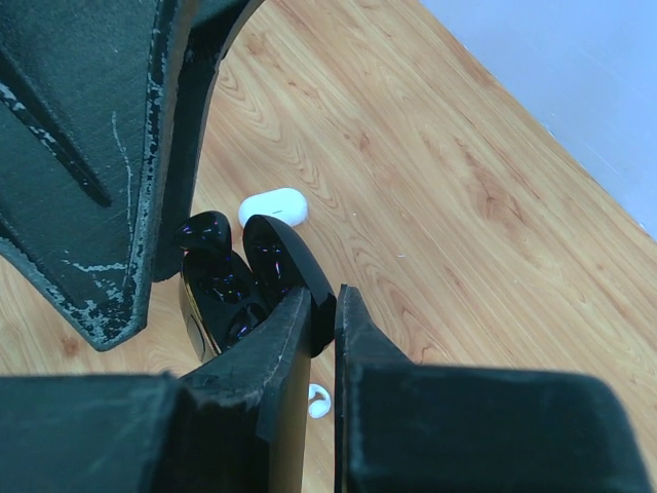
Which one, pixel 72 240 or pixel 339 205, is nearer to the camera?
pixel 72 240

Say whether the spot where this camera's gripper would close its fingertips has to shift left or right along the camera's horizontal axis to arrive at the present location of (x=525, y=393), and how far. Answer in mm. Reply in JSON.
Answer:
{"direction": "right", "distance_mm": 18}

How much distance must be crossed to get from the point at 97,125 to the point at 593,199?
0.58 metres

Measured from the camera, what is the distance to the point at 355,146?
1.647 feet

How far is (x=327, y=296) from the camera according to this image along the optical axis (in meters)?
0.14

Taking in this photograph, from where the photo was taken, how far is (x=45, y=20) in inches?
3.25

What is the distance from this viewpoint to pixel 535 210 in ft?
1.67

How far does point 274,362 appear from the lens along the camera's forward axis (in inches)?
3.38

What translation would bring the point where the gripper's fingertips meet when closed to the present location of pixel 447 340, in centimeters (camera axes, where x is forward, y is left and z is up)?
(26.6, -11.6, -7.2)

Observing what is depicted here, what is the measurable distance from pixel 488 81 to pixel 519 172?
0.492ft

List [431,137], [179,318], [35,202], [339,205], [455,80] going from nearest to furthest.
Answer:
[35,202]
[179,318]
[339,205]
[431,137]
[455,80]

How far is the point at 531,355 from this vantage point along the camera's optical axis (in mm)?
424

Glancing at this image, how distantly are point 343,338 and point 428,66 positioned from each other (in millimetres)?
572

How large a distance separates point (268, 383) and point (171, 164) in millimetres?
95

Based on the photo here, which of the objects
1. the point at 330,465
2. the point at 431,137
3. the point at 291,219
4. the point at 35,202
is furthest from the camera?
the point at 431,137

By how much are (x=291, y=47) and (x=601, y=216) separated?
0.43m

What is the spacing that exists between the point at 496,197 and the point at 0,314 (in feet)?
1.62

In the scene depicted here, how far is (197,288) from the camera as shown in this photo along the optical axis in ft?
0.47

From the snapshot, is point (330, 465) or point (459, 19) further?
point (459, 19)

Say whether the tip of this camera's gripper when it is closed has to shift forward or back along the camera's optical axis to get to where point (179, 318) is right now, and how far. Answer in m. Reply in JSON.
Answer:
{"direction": "forward", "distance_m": 0.230}

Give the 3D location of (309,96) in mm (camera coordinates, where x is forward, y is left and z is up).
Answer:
(524, 22, 179)

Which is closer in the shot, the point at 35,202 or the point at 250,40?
the point at 35,202

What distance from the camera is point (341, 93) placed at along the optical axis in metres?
0.54

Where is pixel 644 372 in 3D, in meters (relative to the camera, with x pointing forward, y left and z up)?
(0.439, -0.322, -0.128)

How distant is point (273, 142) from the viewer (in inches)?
19.04

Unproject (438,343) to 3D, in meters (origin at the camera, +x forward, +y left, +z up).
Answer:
(0.413, -0.104, -0.091)

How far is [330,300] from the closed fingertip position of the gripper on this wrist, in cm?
0.9
